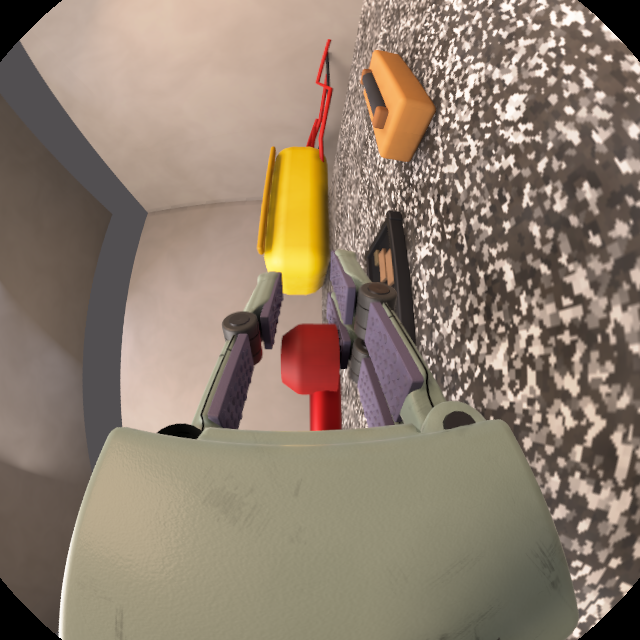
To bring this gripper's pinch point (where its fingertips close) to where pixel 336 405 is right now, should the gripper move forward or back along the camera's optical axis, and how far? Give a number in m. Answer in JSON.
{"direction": "back", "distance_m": 0.019}

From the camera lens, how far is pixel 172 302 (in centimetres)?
174.1

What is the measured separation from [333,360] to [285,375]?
0.076ft

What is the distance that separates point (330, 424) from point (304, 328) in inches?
1.82

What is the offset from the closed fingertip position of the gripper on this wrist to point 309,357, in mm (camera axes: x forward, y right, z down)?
(-24, 3, 27)

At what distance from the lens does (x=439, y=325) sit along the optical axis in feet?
0.51

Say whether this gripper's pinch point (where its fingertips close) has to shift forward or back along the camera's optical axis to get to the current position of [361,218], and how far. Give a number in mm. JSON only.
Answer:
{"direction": "forward", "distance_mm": 243}

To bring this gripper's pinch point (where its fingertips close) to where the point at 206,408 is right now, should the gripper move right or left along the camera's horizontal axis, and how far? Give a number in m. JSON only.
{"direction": "left", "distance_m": 0.024}

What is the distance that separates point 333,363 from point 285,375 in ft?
0.07

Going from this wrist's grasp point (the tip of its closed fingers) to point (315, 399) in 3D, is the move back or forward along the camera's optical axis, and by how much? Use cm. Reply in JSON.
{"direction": "back", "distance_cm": 1.8}

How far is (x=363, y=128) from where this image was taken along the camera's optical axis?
31.9cm

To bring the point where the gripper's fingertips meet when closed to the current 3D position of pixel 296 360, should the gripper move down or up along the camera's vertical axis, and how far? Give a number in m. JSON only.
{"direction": "down", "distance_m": 0.028}

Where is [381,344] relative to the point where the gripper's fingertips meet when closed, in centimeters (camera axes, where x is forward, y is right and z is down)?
(-5.5, 2.6, 1.8)

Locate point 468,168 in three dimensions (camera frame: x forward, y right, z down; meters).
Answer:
(0.105, 0.085, -0.086)

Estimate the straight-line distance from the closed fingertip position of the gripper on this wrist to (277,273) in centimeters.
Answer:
2.3

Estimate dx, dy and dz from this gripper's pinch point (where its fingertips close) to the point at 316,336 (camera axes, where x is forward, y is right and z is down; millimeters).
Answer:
(-19, 6, 18)

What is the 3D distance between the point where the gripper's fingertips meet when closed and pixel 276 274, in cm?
2.2

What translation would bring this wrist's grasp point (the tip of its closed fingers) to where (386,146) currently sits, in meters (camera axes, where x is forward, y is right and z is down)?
(0.031, 0.061, -0.129)

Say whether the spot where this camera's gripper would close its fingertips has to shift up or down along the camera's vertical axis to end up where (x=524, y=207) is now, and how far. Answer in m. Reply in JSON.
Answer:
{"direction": "up", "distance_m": 0.037}

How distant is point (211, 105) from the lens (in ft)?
3.13
